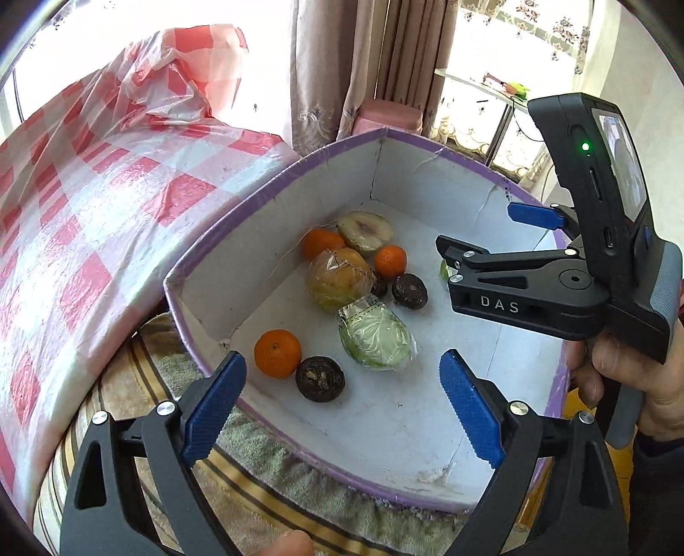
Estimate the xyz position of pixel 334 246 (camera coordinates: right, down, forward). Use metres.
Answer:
(-0.010, -0.038, 0.270)

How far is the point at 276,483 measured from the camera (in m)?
0.095

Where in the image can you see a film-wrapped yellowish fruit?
[338, 278]

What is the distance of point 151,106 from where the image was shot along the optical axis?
0.846 feet

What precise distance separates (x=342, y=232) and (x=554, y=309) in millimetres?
233

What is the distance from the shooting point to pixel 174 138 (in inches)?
10.04

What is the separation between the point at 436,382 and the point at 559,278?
0.563 feet

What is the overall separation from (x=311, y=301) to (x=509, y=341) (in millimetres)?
233

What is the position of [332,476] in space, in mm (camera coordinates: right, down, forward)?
(-4, 80, 88)

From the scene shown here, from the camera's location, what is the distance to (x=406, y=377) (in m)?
0.234

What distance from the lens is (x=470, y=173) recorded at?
0.911 ft

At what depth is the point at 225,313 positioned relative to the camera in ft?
0.707

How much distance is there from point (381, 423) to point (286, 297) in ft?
0.511

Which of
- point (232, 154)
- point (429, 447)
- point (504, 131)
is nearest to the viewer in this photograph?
point (429, 447)

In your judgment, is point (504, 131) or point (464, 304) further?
point (504, 131)

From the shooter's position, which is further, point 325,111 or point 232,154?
point 325,111

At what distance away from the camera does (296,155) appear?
0.763ft

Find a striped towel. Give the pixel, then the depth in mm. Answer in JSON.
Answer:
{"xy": [265, 466], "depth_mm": 102}

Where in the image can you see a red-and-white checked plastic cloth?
[86,205]

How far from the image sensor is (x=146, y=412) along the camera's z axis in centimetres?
10.0
